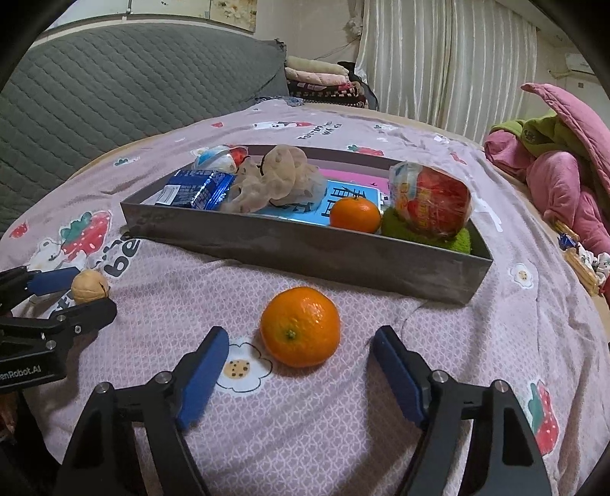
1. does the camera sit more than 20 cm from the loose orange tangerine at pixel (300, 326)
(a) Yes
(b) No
(b)
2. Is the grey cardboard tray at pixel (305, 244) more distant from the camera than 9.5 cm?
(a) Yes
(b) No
(a)
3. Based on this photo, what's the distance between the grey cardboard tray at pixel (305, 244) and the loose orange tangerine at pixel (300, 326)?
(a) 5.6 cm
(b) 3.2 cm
(a)
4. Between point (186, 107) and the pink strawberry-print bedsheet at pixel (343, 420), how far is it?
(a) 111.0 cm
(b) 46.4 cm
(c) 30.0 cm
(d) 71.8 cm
(a)
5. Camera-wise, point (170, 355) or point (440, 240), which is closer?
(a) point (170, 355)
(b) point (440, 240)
(a)
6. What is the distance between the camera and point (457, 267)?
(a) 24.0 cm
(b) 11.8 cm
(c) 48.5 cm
(b)
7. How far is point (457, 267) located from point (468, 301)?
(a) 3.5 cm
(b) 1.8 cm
(a)
